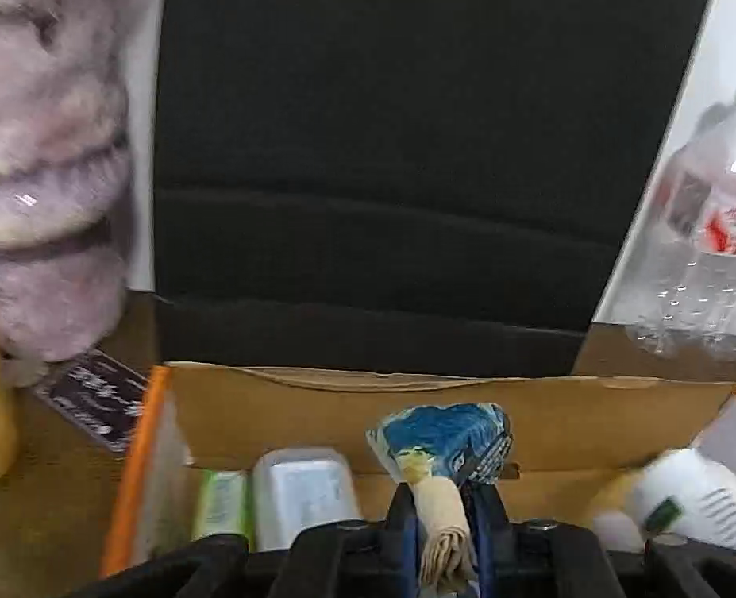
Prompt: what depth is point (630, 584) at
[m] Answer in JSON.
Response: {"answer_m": 0.079}

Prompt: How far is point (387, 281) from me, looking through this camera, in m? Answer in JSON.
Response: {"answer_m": 0.323}

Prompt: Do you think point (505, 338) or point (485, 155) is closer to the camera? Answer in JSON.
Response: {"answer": "point (485, 155)"}

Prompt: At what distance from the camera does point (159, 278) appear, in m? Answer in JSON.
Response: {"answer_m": 0.312}

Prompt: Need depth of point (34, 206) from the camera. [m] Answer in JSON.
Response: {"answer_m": 0.281}

